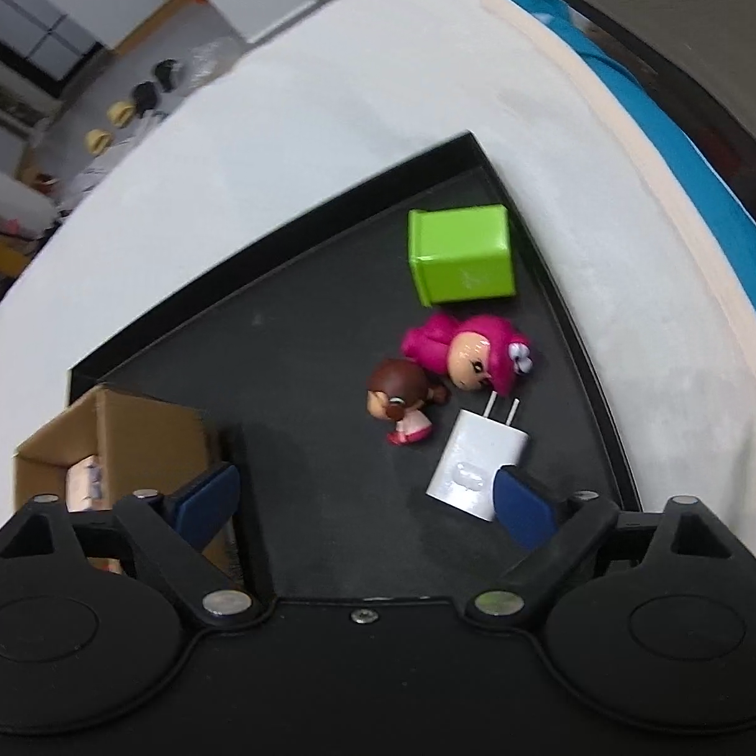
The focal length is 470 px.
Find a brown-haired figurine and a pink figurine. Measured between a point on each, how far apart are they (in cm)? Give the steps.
Brown-haired figurine: at (400, 387), depth: about 22.4 cm
Pink figurine: at (480, 350), depth: about 20.9 cm
Offset across the image: about 4.0 cm
Depth offset = 22.4 - 20.9 = 1.5 cm
Distance = sqrt(offset across the image^2 + depth offset^2) = sqrt(4.0^2 + 1.5^2) = 4.3 cm
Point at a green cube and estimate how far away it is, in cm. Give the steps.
Location: (459, 250)
Edge pixels: (409, 259), (510, 248)
Size in the image = sqrt((510 - 409)^2 + (259 - 248)^2) = 102 px
Real size: about 4.8 cm
Depth = focal length * real size / size in the image = 470 * 4.8 / 102 = 22.1 cm
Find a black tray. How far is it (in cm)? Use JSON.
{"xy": [276, 359], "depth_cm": 29.8}
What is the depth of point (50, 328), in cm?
47.3
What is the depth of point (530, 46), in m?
0.268
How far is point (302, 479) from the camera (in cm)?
26.8
